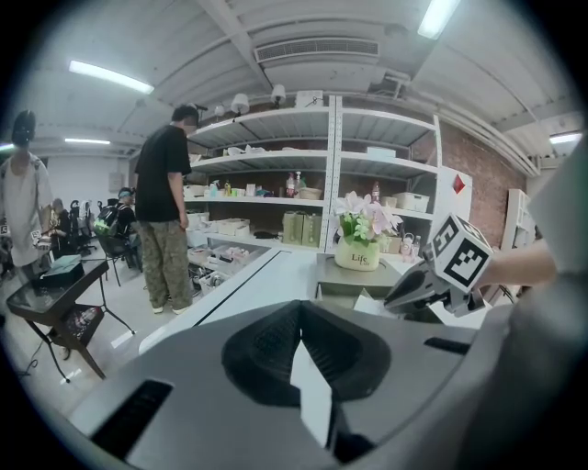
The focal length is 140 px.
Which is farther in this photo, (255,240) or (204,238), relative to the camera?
(204,238)

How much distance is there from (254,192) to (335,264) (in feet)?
4.074

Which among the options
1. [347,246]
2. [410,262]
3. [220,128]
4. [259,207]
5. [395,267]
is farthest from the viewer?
[259,207]

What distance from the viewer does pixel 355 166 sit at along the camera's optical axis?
1284mm

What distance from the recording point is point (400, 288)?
22.0 cm

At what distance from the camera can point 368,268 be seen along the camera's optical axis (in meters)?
0.334

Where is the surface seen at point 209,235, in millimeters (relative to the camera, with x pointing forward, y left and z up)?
(1455, 1011, -7)

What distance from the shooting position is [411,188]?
137.3cm

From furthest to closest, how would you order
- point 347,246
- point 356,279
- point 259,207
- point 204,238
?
point 204,238 → point 259,207 → point 347,246 → point 356,279

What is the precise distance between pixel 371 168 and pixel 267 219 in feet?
4.795

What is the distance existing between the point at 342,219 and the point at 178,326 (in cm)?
40.7

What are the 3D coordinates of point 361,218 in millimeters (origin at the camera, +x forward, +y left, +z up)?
(297, -148, 36)

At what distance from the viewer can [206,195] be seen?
142.7 centimetres

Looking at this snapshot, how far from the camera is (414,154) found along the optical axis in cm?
136.6

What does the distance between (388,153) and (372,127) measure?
459mm

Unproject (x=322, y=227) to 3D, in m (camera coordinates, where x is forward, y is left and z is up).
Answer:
(1.172, -0.220, 0.066)

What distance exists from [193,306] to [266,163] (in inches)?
61.33

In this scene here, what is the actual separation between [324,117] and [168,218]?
154.2cm

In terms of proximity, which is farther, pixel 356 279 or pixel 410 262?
pixel 410 262

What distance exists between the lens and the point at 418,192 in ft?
4.032

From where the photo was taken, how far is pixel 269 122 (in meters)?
1.216

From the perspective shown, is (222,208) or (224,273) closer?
(224,273)

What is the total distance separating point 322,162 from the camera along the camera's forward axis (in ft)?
4.162
